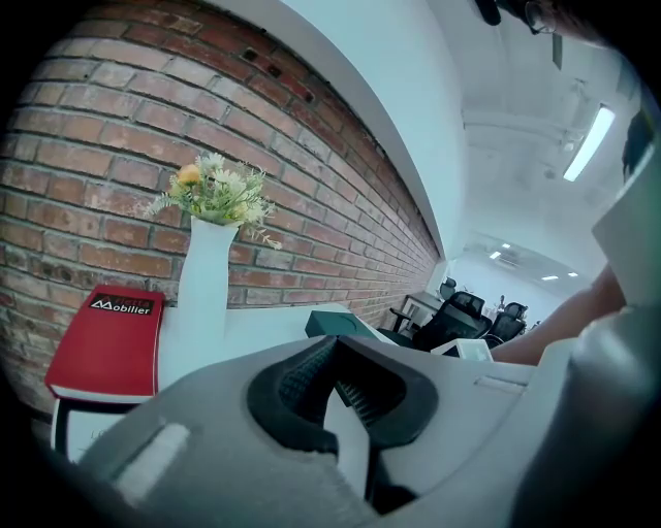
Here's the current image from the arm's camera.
| the point at <413, 145> to the point at <190, 287> depth separation | 29 cm |
| range to the point at <426, 206> | 87 cm |
| the point at <412, 324> depth (from camera) | 265 cm |
